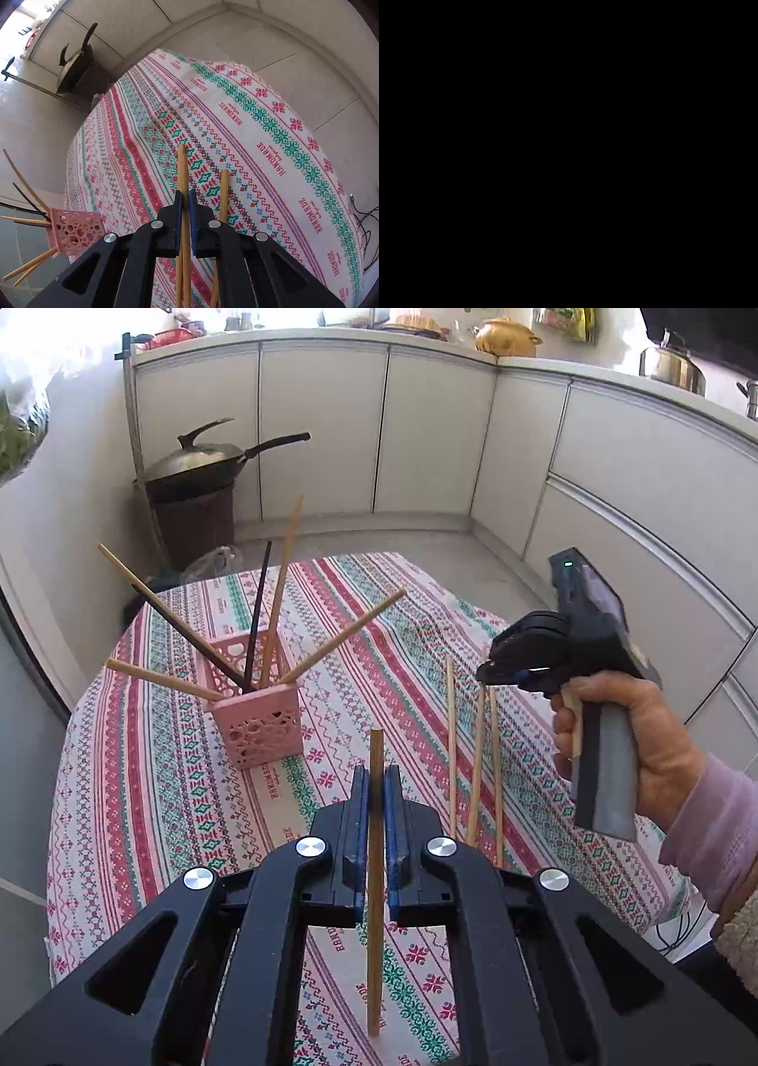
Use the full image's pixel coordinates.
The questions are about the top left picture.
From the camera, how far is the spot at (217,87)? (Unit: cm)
Close to 18.7 centimetres.
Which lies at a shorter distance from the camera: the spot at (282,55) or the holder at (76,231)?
Pretty sure it's the holder at (76,231).
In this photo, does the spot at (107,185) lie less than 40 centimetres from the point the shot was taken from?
yes
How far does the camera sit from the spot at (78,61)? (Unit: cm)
It's about 47.9 centimetres away.
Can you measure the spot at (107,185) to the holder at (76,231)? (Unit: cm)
approx 10.3 centimetres
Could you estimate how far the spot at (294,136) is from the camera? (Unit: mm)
Depth: 128 millimetres.
